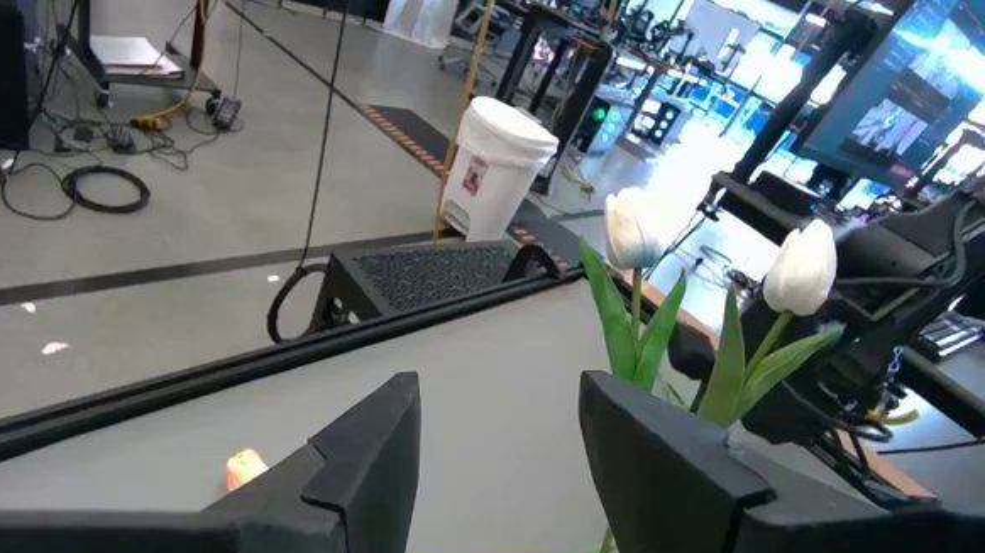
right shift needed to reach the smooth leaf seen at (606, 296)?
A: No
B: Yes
B
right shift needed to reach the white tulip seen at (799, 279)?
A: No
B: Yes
B
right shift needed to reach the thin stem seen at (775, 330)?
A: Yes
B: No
A
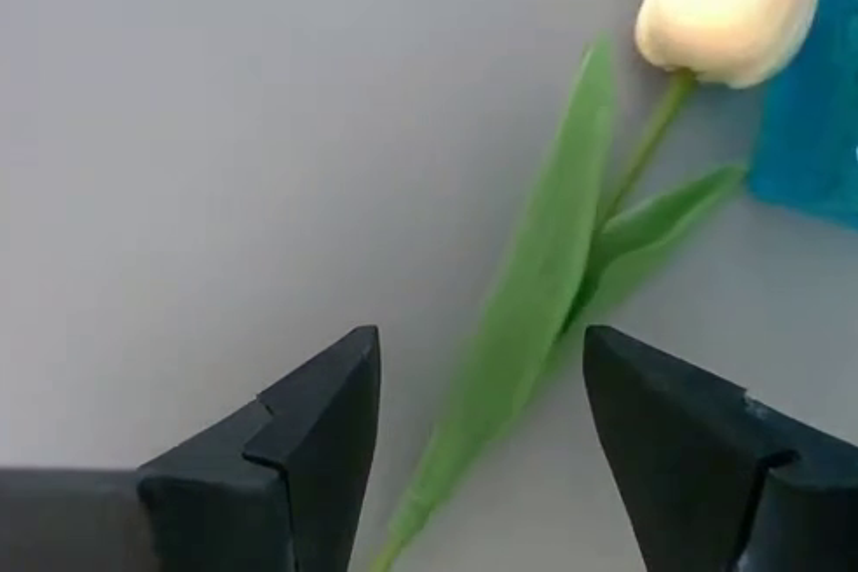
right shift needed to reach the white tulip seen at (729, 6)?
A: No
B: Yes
B
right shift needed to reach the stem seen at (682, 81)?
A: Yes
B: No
A
